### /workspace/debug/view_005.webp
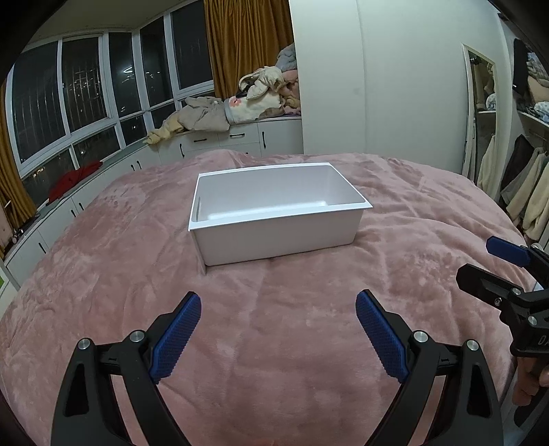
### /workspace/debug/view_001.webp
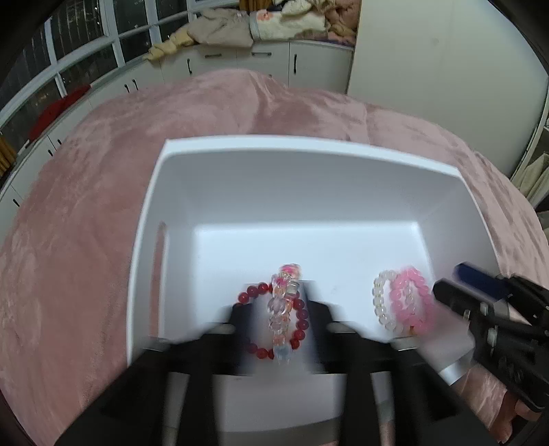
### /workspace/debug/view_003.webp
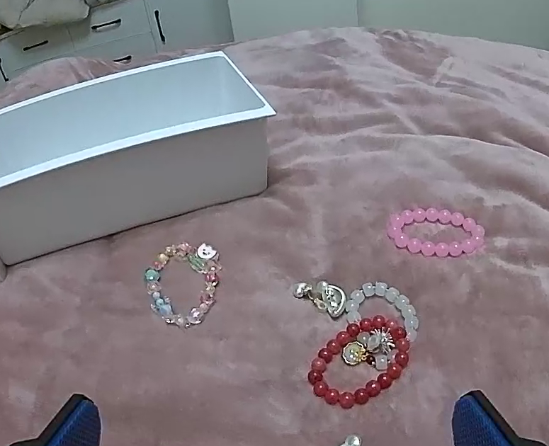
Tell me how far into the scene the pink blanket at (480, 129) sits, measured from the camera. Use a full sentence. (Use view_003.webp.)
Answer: From the look of it, the pink blanket at (480, 129) is 47 cm from the camera.
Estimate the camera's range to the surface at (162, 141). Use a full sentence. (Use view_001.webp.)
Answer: The image puts the surface at (162, 141) at a depth of 24 cm.
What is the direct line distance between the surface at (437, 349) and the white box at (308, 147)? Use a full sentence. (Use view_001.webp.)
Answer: The vector from the surface at (437, 349) to the white box at (308, 147) has a length of 25 cm.
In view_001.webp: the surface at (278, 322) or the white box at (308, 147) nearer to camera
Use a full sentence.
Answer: When the surface at (278, 322) and the white box at (308, 147) are compared by distance to the camera, the closer is the white box at (308, 147).
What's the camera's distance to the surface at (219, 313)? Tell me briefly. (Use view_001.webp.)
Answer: The surface at (219, 313) sits 18 cm from the camera.
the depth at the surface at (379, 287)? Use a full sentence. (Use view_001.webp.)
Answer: From the lens, the surface at (379, 287) is about 20 cm away.
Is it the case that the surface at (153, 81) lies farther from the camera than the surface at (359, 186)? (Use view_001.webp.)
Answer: Yes.
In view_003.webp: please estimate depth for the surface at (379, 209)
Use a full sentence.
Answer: The camera is separated from the surface at (379, 209) by 39 cm.
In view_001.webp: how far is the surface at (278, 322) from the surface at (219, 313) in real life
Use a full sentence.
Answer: Measured in 3D, the distance from the surface at (219, 313) to the surface at (278, 322) is 5 cm.
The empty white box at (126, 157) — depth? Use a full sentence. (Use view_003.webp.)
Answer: Measured from the camera, the empty white box at (126, 157) is 35 cm away.
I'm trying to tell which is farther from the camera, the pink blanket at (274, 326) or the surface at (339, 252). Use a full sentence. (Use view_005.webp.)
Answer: Between the pink blanket at (274, 326) and the surface at (339, 252), the one lying at greater depth is the surface at (339, 252).
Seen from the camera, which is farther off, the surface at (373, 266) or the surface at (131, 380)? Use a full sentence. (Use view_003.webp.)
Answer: Of the surface at (373, 266) and the surface at (131, 380), the more remote from the camera is the surface at (373, 266).
